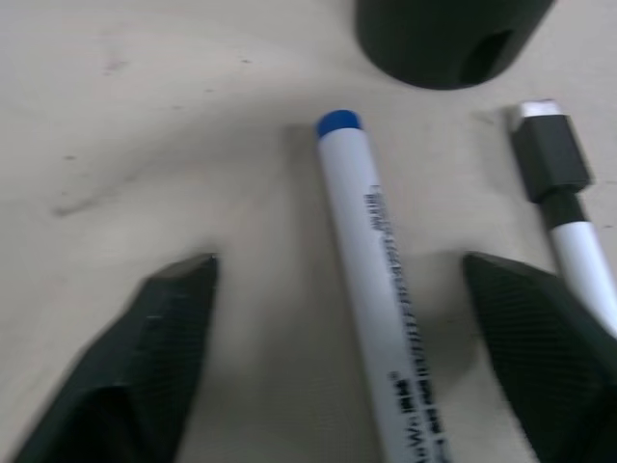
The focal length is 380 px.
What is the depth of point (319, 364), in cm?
9.4
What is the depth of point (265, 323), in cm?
9.8
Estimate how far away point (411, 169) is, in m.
0.117
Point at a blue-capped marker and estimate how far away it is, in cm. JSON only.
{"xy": [412, 436], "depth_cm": 7.9}
